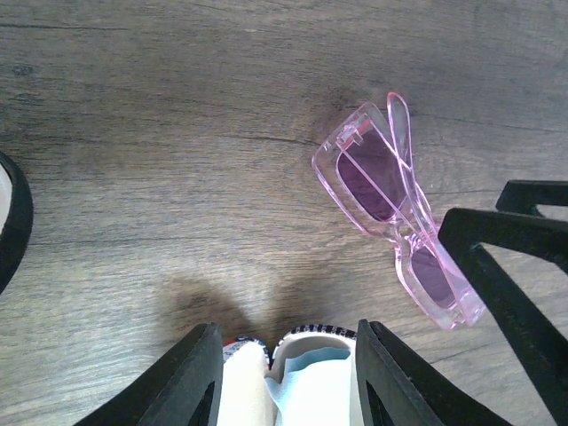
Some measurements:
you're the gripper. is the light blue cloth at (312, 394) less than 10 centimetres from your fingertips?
Yes.

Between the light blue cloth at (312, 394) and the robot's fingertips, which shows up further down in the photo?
The light blue cloth at (312, 394).

